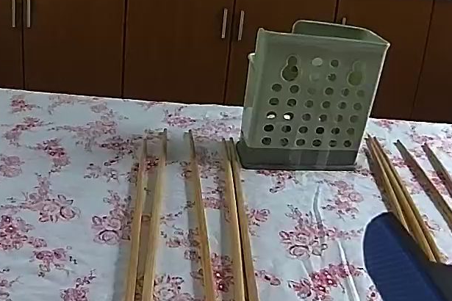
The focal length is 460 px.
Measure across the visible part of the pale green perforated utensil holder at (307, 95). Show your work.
True span ≈ 15.8 cm
Opposite edges: (297, 170), (325, 22)
Span in pixels = √((325 − 297)² + (170 − 22)²) = 151 px
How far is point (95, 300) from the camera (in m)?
0.267
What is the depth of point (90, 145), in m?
0.468
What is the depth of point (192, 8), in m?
1.559
